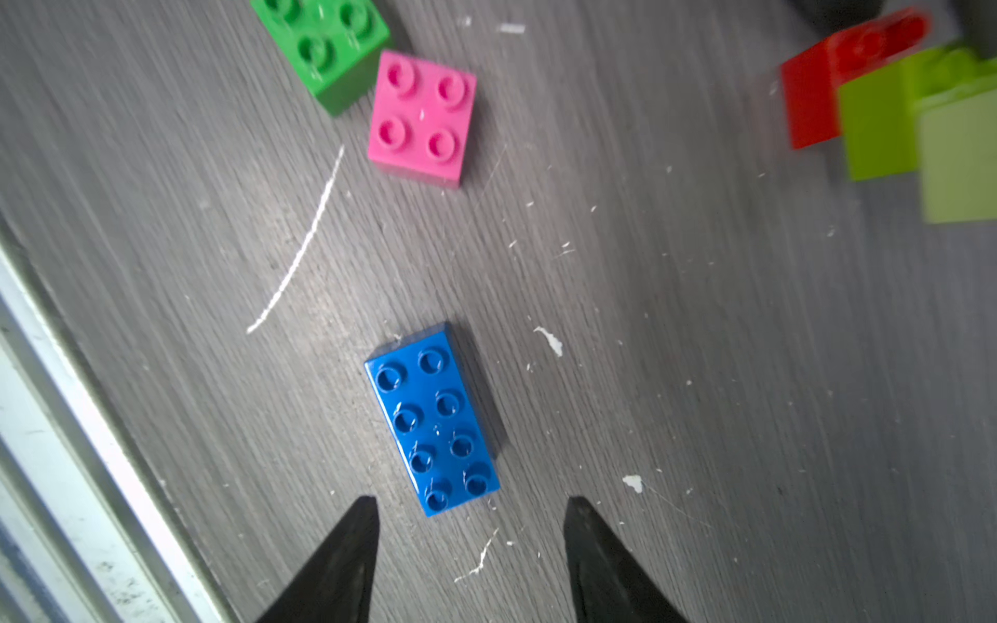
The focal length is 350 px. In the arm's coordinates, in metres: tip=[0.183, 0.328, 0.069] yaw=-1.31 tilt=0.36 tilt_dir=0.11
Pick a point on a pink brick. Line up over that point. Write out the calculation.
Pink brick: pixel (423, 100)
Where the gripper would land: (480, 445)
Offset right in the image ≈ -0.020 m
Offset up in the image ≈ 0.112 m
Image right, in the arm's axes = (cos(yaw), sin(yaw)) = (cos(-1.31), sin(-1.31)) = (0.258, -0.966)
Image up, in the arm's axes = (-sin(yaw), cos(yaw)) = (0.966, 0.258)
Move = offset right × image right + offset up × image up = -0.020 × (0.258, -0.966) + 0.112 × (0.966, 0.258) = (0.103, 0.048) m
New position = tip + move = (0.183, 0.328) + (0.103, 0.048) = (0.286, 0.376) m
Distance to move = √(0.103² + 0.048²) = 0.114 m
Lined up before the move (within 0.02 m)? 0.114 ≥ 0.02, so no
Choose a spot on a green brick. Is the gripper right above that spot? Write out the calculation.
Green brick: pixel (330, 35)
Where the gripper would land: (480, 445)
Offset right in the image ≈ -0.048 m
Offset up in the image ≈ 0.129 m
Image right, in the arm's axes = (cos(yaw), sin(yaw)) = (cos(-1.31), sin(-1.31)) = (0.258, -0.966)
Image up, in the arm's axes = (-sin(yaw), cos(yaw)) = (0.966, 0.258)
Move = offset right × image right + offset up × image up = -0.048 × (0.258, -0.966) + 0.129 × (0.966, 0.258) = (0.112, 0.080) m
New position = tip + move = (0.183, 0.328) + (0.112, 0.080) = (0.295, 0.408) m
Distance to move = √(0.112² + 0.080²) = 0.138 m
Lined up (within 0.02 m)? 0.138 ≥ 0.02, so no
